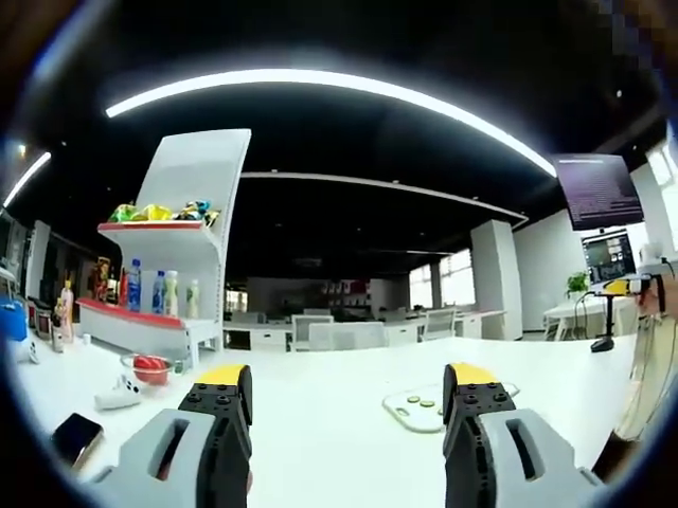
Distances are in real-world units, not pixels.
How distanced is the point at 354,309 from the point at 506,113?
4390 millimetres

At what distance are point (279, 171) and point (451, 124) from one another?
2.264 m

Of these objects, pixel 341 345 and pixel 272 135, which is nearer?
pixel 341 345

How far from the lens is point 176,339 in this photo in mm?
561

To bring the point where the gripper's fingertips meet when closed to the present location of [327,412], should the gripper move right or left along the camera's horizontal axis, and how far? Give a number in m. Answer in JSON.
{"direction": "left", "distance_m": 0.034}

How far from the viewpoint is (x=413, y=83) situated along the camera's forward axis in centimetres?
153.5

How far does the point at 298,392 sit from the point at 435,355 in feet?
2.045

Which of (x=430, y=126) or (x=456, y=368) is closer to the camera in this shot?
(x=456, y=368)

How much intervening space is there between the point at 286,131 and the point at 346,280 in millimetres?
3320

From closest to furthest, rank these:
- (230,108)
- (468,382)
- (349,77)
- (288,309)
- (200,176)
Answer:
1. (468,382)
2. (200,176)
3. (349,77)
4. (230,108)
5. (288,309)

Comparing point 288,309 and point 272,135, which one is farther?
point 288,309

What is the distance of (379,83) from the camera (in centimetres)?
129.1

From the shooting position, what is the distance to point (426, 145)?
245.9 cm

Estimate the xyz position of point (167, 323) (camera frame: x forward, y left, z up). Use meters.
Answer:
(0.548, 0.591, -0.217)

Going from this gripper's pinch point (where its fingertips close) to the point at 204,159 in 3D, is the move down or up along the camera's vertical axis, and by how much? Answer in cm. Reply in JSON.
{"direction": "up", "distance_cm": 65.4}

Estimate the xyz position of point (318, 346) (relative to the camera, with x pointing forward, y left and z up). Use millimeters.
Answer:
(1166, 150, -489)

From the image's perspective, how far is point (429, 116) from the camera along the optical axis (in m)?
2.023

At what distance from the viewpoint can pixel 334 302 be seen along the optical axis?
462.6 centimetres

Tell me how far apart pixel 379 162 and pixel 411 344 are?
94.07 inches

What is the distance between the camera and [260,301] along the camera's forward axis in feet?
14.197

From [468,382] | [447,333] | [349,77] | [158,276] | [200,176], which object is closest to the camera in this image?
[468,382]

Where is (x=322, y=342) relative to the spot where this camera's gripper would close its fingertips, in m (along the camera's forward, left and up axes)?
(1.052, 0.124, -0.416)

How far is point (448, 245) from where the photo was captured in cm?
527.0

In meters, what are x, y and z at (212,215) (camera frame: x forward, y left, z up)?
(0.963, 0.664, 0.213)

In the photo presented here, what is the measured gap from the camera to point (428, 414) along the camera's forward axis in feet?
1.074

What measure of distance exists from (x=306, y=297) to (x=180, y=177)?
377.3 centimetres

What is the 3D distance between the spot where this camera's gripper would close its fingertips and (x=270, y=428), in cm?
32.9
